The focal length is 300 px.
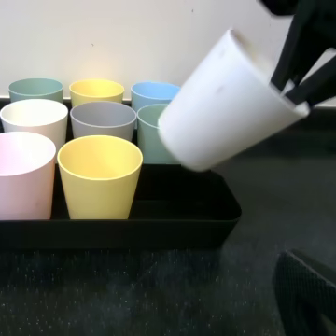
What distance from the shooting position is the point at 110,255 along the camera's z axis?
0.282m

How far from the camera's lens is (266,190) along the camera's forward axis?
417 millimetres

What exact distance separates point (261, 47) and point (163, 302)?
411 millimetres

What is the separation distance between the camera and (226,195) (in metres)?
0.328

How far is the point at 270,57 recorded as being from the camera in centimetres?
50.9

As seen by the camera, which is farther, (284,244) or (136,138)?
(136,138)

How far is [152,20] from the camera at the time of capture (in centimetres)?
43.6

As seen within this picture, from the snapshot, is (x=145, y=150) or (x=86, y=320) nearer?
(x=86, y=320)

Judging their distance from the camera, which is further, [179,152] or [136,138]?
[136,138]

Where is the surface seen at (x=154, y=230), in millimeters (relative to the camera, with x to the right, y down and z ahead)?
(-13, 56, 276)

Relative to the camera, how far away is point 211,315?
0.250m

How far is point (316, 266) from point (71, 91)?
14.43 inches

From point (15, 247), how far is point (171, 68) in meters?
0.348

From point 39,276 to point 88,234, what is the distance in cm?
5.5

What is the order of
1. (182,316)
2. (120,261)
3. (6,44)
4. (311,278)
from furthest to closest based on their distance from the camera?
(6,44), (120,261), (182,316), (311,278)

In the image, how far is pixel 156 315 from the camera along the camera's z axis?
0.240 m

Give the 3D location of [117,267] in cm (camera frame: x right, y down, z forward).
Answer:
(-4.6, 9.0, 27.1)

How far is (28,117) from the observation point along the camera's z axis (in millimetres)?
329

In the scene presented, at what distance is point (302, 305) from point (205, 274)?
0.205 metres

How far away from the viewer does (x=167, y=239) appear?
28.8 centimetres

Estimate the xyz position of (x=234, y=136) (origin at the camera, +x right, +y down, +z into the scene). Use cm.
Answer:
(4.0, -2.0, 20.0)

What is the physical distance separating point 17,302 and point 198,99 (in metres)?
0.207

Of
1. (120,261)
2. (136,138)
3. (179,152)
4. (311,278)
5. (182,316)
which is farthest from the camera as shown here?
(136,138)
